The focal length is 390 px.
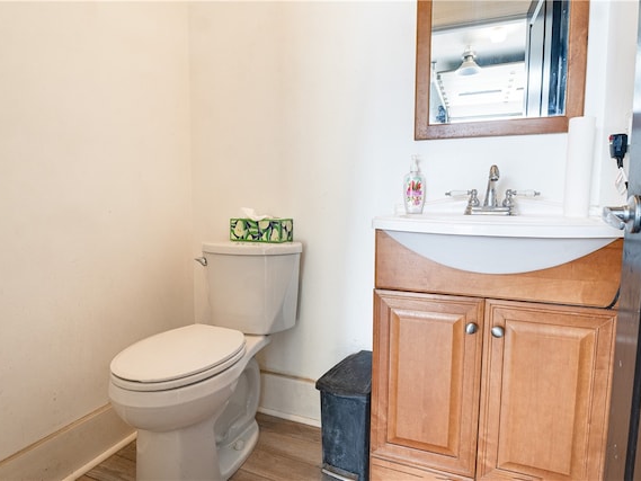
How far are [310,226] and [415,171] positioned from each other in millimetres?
491

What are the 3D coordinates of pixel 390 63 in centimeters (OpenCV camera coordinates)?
(26, -66, 147)

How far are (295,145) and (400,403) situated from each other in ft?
3.51

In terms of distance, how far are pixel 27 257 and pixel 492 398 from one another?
142cm

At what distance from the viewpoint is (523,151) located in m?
1.33

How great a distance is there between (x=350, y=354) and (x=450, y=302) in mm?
684

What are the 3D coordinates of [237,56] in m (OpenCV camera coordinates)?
(-0.36, -0.81, 1.74)

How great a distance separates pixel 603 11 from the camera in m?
1.21

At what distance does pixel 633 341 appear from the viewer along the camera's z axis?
0.54 m

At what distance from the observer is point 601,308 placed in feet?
2.96

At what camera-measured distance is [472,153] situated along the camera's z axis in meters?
1.39

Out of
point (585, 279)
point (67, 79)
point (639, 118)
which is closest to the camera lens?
point (639, 118)

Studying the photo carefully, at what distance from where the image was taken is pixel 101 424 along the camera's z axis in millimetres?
1479

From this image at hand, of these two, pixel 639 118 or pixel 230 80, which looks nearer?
pixel 639 118

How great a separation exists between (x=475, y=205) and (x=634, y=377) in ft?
2.89

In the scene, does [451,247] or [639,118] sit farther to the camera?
[451,247]

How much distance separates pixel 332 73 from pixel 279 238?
69 cm

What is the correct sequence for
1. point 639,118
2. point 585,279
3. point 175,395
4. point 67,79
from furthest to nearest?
point 67,79 > point 175,395 > point 585,279 > point 639,118

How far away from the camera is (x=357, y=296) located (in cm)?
159

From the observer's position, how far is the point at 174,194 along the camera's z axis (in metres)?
1.80

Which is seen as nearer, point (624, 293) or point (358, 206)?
point (624, 293)

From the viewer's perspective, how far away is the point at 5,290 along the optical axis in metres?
1.19

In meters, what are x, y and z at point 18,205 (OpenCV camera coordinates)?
(-0.91, -0.11, 1.21)
